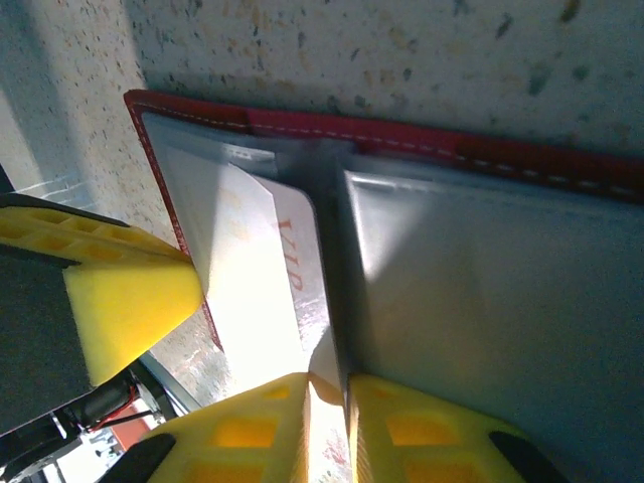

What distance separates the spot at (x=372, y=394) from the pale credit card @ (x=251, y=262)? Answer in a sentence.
The vector from the spot at (x=372, y=394) to the pale credit card @ (x=251, y=262) has a length of 46 millimetres.
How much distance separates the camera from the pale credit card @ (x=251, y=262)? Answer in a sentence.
From the lens, the pale credit card @ (x=251, y=262) is about 104 millimetres away.
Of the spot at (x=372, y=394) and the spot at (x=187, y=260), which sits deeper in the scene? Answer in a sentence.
Between the spot at (x=372, y=394) and the spot at (x=187, y=260), the one lying at greater depth is the spot at (x=187, y=260).
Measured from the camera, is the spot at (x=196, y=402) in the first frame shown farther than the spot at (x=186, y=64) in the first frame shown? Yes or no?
Yes.
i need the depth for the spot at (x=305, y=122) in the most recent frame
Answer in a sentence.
The range from the camera to the spot at (x=305, y=122) in the most recent frame is 72 millimetres.
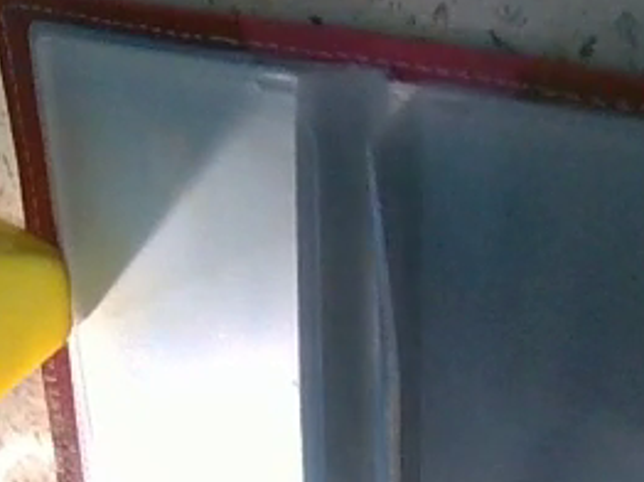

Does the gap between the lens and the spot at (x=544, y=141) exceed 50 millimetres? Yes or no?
Yes.
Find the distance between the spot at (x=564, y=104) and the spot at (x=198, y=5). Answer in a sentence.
The 3D distance between the spot at (x=564, y=104) and the spot at (x=198, y=5) comes to 59 millimetres.
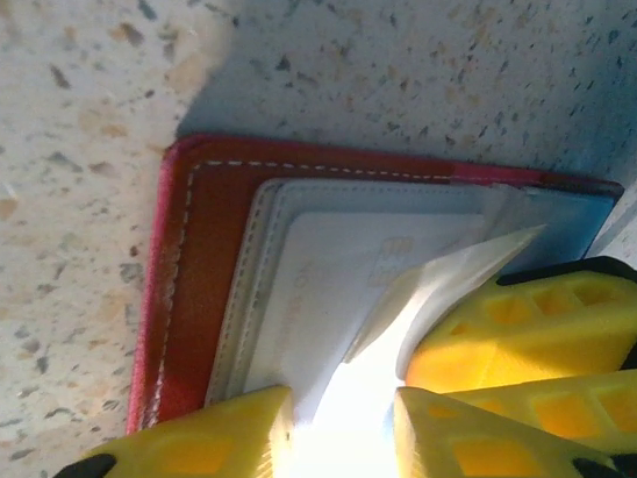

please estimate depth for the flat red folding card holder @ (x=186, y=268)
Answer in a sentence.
Seen from the camera, the flat red folding card holder @ (x=186, y=268) lies at a depth of 68 millimetres.
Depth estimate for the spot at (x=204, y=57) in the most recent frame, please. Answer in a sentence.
The spot at (x=204, y=57) in the most recent frame lies at roughly 56 millimetres from the camera.
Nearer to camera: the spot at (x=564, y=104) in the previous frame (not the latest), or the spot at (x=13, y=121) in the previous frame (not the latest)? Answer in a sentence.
Depth-wise, of the spot at (x=564, y=104) in the previous frame (not the latest) and the spot at (x=13, y=121) in the previous frame (not the latest), the nearer is the spot at (x=564, y=104) in the previous frame (not the latest).
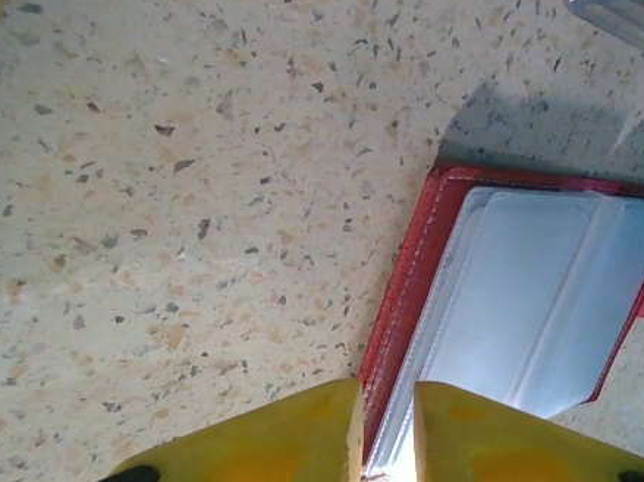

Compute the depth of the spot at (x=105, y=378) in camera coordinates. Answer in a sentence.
The distance from the camera to the spot at (x=105, y=378) is 118 millimetres.
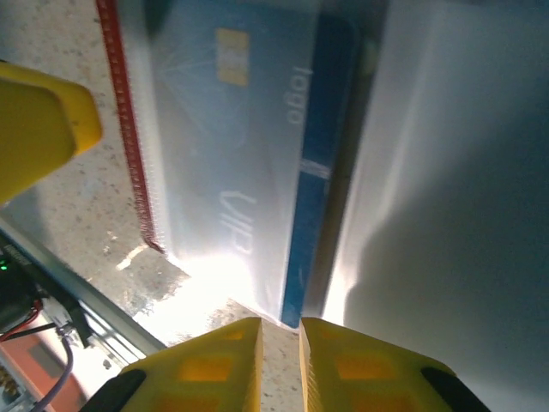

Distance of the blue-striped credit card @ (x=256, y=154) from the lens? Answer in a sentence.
The blue-striped credit card @ (x=256, y=154) has a depth from the camera of 81 millimetres.
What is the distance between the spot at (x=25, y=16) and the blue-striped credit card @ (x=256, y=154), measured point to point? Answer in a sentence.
The distance from the spot at (x=25, y=16) to the blue-striped credit card @ (x=256, y=154) is 125 millimetres.
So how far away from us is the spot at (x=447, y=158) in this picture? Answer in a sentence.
Seen from the camera, the spot at (x=447, y=158) lies at a depth of 65 millimetres.
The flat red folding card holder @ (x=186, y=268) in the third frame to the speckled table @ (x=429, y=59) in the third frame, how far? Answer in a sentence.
In the real scene, the flat red folding card holder @ (x=186, y=268) in the third frame and the speckled table @ (x=429, y=59) in the third frame are separated by 53 millimetres, point to point.
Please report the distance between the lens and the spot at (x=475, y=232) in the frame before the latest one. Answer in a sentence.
From the lens, the spot at (x=475, y=232) in the frame before the latest one is about 148 millimetres away.
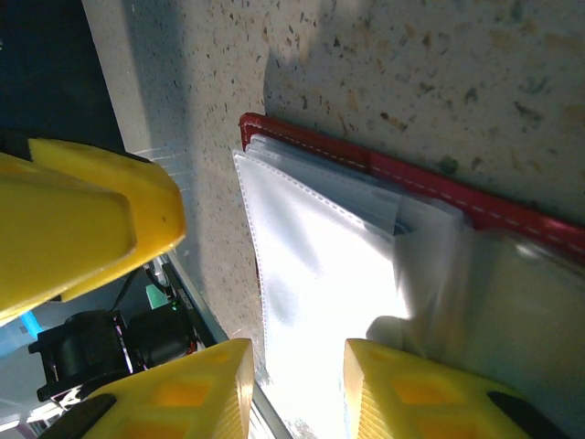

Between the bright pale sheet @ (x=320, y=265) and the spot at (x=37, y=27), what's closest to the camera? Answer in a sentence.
Of the bright pale sheet @ (x=320, y=265) and the spot at (x=37, y=27), the lower depth value goes to the bright pale sheet @ (x=320, y=265).
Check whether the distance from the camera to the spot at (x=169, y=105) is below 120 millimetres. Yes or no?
No.
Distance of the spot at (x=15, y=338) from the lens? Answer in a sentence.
Looking through the camera, the spot at (x=15, y=338) is about 345 millimetres away.
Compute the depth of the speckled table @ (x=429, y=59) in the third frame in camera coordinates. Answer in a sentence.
The speckled table @ (x=429, y=59) in the third frame sits 78 millimetres from the camera.
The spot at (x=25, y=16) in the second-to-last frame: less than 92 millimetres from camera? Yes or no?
No.
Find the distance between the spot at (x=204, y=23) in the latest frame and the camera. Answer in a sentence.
The image puts the spot at (x=204, y=23) in the latest frame at a depth of 137 millimetres.
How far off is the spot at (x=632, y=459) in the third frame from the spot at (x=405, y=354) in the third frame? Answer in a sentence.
Going straight from the spot at (x=405, y=354) in the third frame to the spot at (x=632, y=459) in the third frame covers 53 millimetres.
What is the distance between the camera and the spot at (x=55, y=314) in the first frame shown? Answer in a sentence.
As far as I can tell, the spot at (x=55, y=314) in the first frame shown is 97 millimetres from the camera.
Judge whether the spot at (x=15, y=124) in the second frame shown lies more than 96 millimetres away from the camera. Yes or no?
Yes.
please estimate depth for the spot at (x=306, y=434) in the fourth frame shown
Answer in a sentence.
The camera is separated from the spot at (x=306, y=434) in the fourth frame shown by 73 millimetres.
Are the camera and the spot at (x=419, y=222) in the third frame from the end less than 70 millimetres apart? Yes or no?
No.
